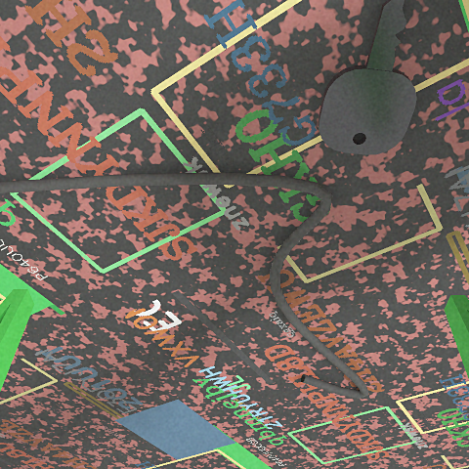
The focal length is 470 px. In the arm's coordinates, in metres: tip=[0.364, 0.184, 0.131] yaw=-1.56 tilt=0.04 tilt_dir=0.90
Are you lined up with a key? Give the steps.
Key: at (370, 95)
Spot straight below the gripper: (246, 185)
Gap right in the image ≈ 0.035 m
Gap up in the image ≈ 0.034 m
Image right, in the arm's axes = (cos(yaw), sin(yaw)) = (cos(-1.56), sin(-1.56)) = (0.011, -1.000)
Image up, in the arm's axes = (-sin(yaw), cos(yaw)) = (1.000, 0.011)
Move = gap right · image right + gap up · image up = 0.035 · (0.011, -1.000) + 0.034 · (1.000, 0.011) = (0.034, -0.035) m
Target = tip + move = (0.364, 0.184) + (0.034, -0.035) = (0.398, 0.149) m
Length of the move = √(0.034² + (-0.035)²) = 0.049 m
Lined up (within 0.02 m)? 0.049 ≥ 0.02, so no
